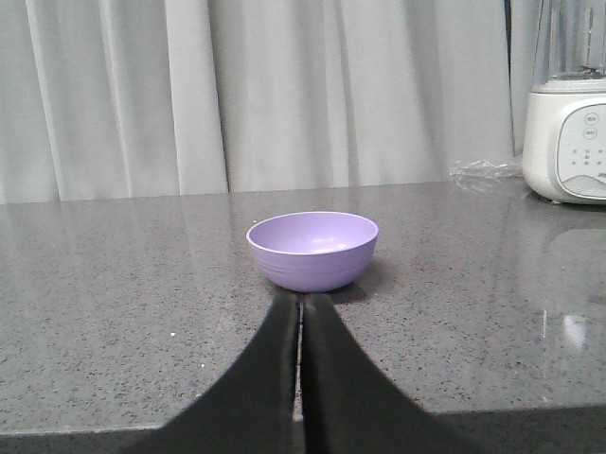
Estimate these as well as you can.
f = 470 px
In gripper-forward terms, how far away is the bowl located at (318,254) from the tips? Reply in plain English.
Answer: In the gripper's forward direction, the gap from the tips to the bowl located at (318,254) measures 27.1 cm.
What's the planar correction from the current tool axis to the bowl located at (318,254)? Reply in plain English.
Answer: To line the gripper up with the bowl located at (318,254) in its own frame, it should move 1.7 cm to the right and 11.3 cm down.
